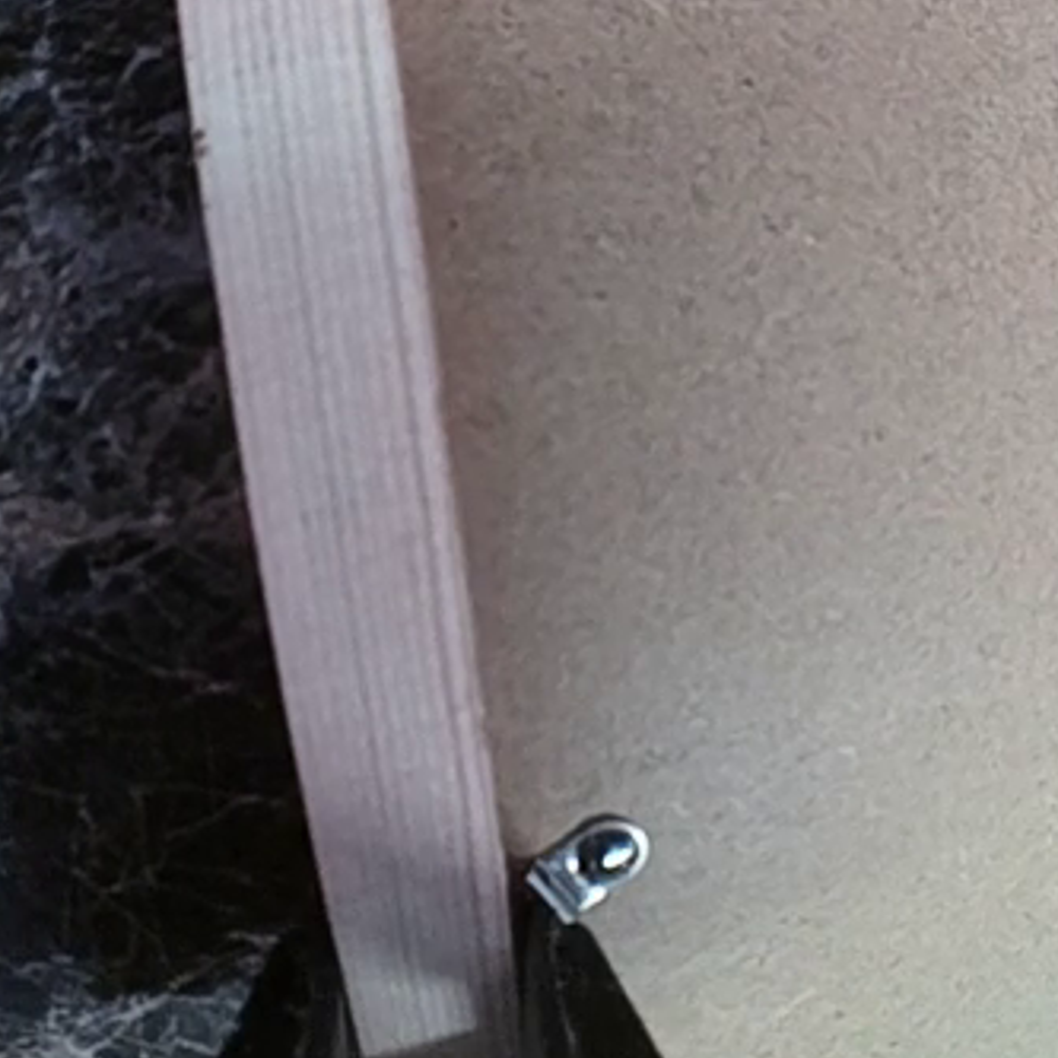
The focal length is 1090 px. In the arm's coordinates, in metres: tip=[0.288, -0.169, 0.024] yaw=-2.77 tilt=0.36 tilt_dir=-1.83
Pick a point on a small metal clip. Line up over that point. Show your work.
Small metal clip: at (602, 853)
Where the gripper would land: (415, 910)
Offset right in the picture ~ 0.018 m
Offset up in the picture ~ 0.007 m
Picture right, in the arm's axes = (cos(yaw), sin(yaw)) = (cos(-2.77), sin(-2.77)) = (-0.932, -0.363)
Picture up, in the arm's axes = (-sin(yaw), cos(yaw)) = (0.363, -0.932)
Move = offset right * picture right + offset up * picture up = 0.018 * (-0.932, -0.363) + 0.007 * (0.363, -0.932) = (-0.014, -0.013) m
Goal = tip + move = (0.288, -0.169) + (-0.014, -0.013) = (0.274, -0.182) m
Distance to move = sqrt((-0.014)**2 + (-0.013)**2) = 0.019 m
Lined up to begin with (within 0.02 m)? 0.019 < 0.02, so yes
